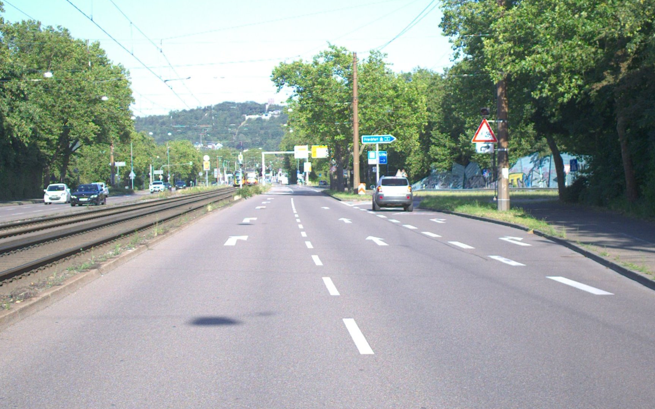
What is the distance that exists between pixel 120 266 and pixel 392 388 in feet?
42.4

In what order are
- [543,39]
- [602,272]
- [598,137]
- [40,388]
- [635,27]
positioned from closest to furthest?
[40,388]
[602,272]
[635,27]
[543,39]
[598,137]

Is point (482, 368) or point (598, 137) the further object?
point (598, 137)

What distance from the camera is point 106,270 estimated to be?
786 inches

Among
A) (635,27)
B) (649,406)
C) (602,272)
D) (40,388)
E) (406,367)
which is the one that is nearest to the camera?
(649,406)

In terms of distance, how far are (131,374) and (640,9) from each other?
35.7 metres

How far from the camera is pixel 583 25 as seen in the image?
4632 centimetres

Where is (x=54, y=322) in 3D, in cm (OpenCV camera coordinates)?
(-281, 121, 1339)

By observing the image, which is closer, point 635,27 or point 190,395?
point 190,395

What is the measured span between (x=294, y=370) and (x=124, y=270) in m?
10.9

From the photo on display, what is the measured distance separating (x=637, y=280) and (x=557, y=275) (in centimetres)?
143

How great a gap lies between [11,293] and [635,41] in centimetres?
3296

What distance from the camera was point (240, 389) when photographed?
9217 mm

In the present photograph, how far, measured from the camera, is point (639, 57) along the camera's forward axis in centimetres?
4349

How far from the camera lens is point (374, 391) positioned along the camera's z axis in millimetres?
9244

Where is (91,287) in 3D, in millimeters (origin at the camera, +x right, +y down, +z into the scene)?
(-3192, 1117, 17604)

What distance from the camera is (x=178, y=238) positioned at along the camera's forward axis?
31188 millimetres

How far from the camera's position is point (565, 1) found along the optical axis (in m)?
52.8

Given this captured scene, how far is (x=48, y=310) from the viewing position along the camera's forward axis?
1450cm

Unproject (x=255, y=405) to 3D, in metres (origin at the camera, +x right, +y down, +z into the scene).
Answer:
(-0.48, 1.32, 8.57)

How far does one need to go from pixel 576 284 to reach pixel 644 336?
6.00 metres

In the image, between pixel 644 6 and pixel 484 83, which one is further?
pixel 484 83

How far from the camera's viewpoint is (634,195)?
52.1 meters
